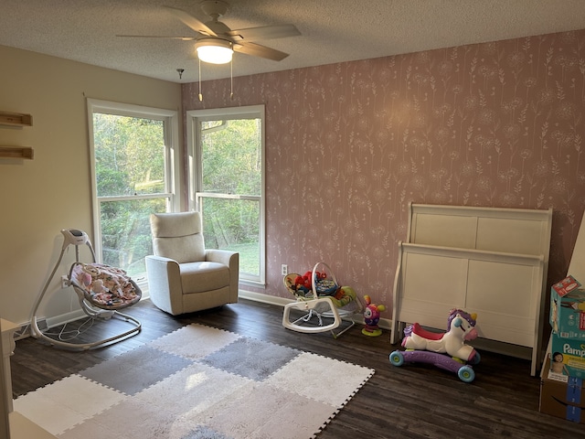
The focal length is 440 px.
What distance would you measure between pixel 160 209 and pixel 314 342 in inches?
102

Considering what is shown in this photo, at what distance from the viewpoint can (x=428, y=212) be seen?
3705 mm

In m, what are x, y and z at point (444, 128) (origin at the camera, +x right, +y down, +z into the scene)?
(1.26, -0.75, 3.63)

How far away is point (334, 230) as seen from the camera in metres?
4.29

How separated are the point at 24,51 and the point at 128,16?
143cm

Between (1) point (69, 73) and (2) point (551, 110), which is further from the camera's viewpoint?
(1) point (69, 73)

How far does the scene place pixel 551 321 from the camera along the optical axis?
2.86m

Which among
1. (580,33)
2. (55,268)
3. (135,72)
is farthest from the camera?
(135,72)

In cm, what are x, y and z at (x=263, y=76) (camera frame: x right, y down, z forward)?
(-30, -148, 455)

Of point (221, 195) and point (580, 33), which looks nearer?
point (580, 33)

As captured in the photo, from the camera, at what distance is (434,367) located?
10.6ft

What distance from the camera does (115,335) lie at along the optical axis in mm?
3795

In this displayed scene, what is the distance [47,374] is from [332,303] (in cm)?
220

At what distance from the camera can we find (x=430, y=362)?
3182 mm

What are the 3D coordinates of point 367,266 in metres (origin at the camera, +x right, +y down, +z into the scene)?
(0.71, 0.44, 4.12)

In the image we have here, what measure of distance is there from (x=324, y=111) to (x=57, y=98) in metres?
2.44

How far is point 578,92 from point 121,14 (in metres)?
3.17

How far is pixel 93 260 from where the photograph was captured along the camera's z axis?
4.23 m

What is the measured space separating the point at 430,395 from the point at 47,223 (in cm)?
346

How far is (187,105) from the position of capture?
521cm

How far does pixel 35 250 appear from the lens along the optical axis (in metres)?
3.87

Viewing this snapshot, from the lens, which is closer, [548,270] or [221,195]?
[548,270]

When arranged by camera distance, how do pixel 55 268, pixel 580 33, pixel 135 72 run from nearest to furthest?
pixel 580 33 → pixel 55 268 → pixel 135 72
